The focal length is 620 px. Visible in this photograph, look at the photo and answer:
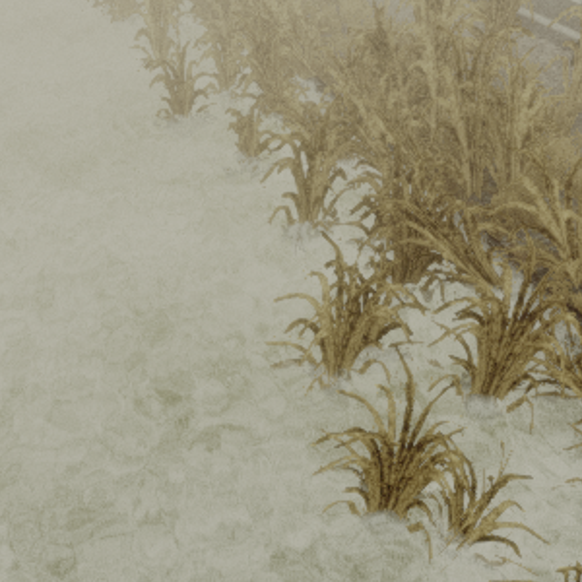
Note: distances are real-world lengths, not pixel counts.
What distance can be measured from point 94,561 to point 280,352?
2.68 m

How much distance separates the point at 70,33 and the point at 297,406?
10556mm

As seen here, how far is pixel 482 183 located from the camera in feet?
22.8

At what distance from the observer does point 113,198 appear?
27.1ft

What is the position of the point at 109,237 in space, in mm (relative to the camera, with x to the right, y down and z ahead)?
(-2320, -668, 7595)

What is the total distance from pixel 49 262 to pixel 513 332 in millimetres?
5111

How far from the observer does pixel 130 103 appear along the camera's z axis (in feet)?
34.3

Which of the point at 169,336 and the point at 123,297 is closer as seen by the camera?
the point at 169,336

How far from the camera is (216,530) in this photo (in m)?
4.79

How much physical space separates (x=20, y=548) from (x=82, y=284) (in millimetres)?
3199

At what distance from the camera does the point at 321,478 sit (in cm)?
523

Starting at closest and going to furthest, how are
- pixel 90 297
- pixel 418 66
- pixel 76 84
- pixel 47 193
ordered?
pixel 90 297 → pixel 418 66 → pixel 47 193 → pixel 76 84

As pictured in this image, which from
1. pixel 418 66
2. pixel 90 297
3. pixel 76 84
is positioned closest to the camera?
pixel 90 297

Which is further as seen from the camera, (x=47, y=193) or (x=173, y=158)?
(x=173, y=158)

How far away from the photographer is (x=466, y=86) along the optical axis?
20.6 ft

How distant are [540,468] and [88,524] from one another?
12.2ft

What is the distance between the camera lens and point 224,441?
213 inches

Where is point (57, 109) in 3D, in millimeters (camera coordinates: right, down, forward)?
(-4047, -3109, 10260)

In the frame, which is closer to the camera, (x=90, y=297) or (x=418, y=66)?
(x=90, y=297)

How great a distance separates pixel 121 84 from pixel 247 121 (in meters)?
4.52

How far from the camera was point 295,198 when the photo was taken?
6713mm

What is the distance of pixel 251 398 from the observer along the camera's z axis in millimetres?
5808

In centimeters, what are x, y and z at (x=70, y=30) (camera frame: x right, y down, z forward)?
(-473, -554, 1283)
